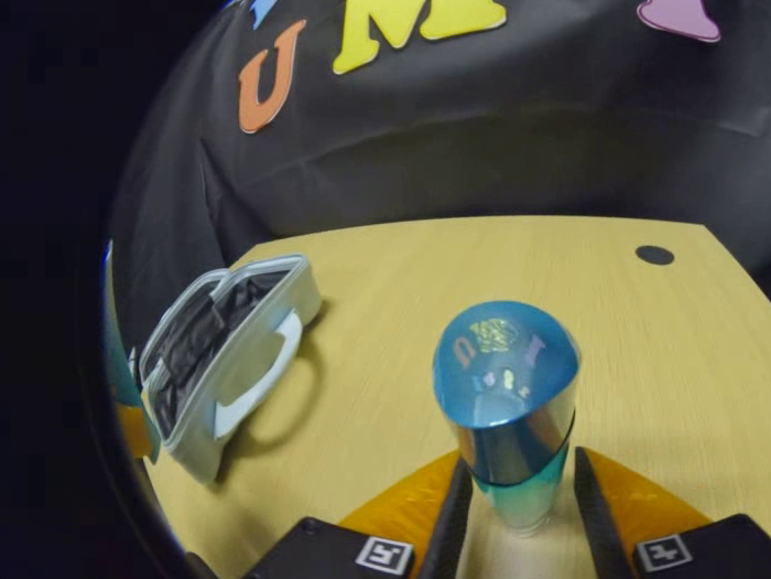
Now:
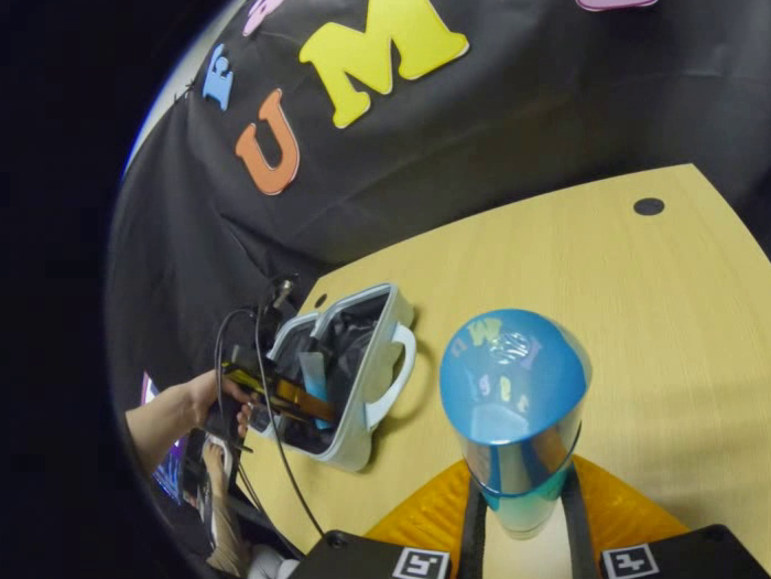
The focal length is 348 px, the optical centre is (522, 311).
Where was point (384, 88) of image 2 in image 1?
[398, 42]
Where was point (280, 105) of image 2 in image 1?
[297, 36]
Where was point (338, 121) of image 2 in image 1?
[337, 66]
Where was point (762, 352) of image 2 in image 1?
out of view
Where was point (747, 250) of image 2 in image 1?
[768, 325]
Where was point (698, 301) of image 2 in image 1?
[711, 377]
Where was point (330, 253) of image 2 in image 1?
[276, 219]
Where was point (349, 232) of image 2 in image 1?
[298, 202]
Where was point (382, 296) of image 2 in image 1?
[287, 270]
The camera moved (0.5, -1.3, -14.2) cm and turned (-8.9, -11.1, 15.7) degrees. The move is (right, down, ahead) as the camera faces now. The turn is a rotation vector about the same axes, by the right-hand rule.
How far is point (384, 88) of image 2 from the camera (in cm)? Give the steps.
Match in image 1: (398, 42)
Lens distortion: too large to triangulate
Estimated depth ≈ 50.9 cm
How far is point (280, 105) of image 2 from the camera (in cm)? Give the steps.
Match in image 1: (297, 36)
Lens distortion: too large to triangulate
Estimated depth ≈ 54.2 cm
